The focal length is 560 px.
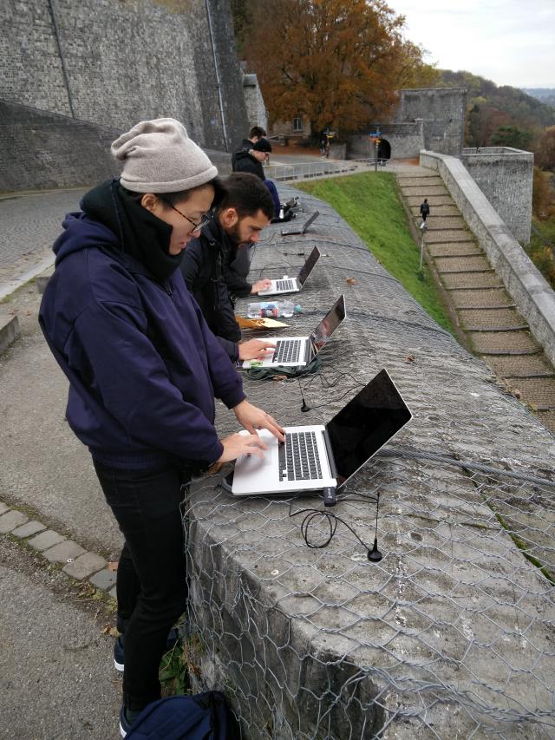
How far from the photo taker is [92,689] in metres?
2.60

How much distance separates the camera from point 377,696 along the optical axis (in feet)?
5.07

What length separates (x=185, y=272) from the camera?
126 inches

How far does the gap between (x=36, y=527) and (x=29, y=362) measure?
9.42 ft

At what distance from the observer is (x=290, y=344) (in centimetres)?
415

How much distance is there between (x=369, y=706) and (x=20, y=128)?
20019 mm

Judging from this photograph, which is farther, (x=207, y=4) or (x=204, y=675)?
(x=207, y=4)

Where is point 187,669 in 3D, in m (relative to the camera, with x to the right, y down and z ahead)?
(-0.43, 1.42, 2.65)

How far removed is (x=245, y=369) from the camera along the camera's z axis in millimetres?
3920

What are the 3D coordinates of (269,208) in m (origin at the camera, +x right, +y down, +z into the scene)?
(-0.05, -1.00, 3.45)

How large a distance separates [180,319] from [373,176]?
75.4ft

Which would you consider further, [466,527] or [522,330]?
[522,330]

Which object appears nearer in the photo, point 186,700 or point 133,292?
point 133,292

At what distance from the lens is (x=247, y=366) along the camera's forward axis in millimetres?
3900

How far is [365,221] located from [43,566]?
50.9 ft

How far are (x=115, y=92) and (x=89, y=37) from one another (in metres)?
2.21

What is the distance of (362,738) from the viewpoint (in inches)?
61.3

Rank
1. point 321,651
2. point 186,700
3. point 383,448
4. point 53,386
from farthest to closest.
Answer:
point 53,386 > point 383,448 > point 186,700 > point 321,651

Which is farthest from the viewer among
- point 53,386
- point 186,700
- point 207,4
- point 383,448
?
point 207,4

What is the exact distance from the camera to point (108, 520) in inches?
146

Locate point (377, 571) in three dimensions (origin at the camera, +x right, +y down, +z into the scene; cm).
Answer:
(36, 72, 200)

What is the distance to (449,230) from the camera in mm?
18078

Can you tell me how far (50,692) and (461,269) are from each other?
49.8ft
